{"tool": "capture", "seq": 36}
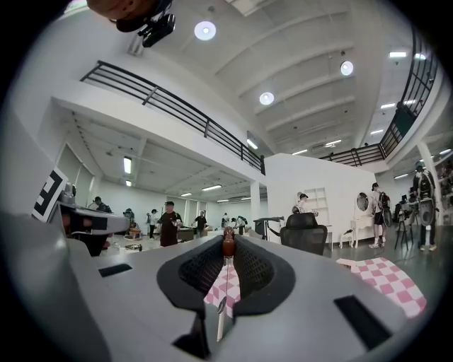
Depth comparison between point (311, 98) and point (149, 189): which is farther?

Point (149, 189)

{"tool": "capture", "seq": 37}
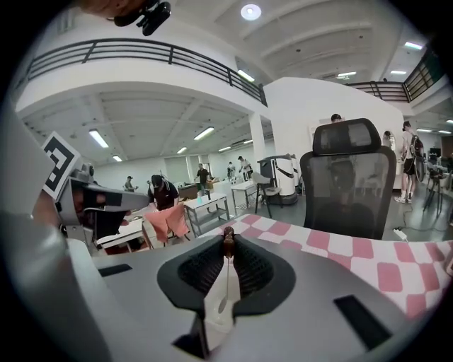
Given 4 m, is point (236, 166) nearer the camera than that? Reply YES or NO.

NO

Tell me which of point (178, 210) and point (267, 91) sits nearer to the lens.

Point (178, 210)

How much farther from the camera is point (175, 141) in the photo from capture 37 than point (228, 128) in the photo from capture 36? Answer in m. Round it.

0.7 m

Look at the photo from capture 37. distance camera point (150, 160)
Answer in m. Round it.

5.5 m

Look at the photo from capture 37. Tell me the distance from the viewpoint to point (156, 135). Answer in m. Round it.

3.4 m

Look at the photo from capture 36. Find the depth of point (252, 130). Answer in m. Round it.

5.0 m

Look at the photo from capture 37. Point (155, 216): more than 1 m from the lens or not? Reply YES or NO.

YES

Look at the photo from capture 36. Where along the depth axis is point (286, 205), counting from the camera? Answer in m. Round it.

3.6 m

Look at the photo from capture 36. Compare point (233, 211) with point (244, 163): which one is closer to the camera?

Point (244, 163)

